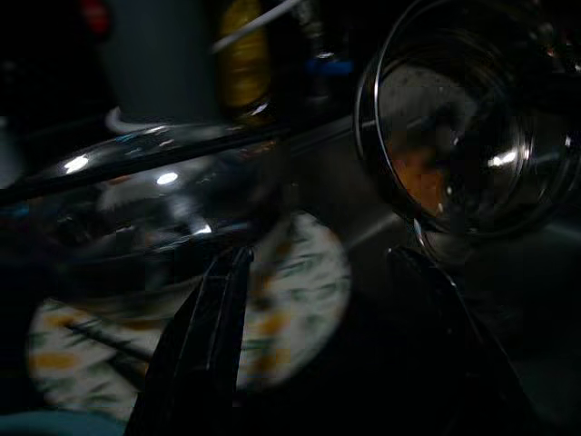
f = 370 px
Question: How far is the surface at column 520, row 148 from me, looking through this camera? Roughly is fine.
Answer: Approx. 24 centimeters

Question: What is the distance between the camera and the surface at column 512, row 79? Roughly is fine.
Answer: Approx. 24 centimeters

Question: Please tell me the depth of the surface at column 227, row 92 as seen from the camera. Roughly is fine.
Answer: Approx. 51 centimeters

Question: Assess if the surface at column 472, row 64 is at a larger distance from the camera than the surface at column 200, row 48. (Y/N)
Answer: N

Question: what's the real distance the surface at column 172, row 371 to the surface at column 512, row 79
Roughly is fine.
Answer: Approx. 26 centimeters

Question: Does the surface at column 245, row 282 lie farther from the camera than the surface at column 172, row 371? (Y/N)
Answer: Y

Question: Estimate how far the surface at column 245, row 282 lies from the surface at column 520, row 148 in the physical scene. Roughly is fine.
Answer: Approx. 22 centimeters

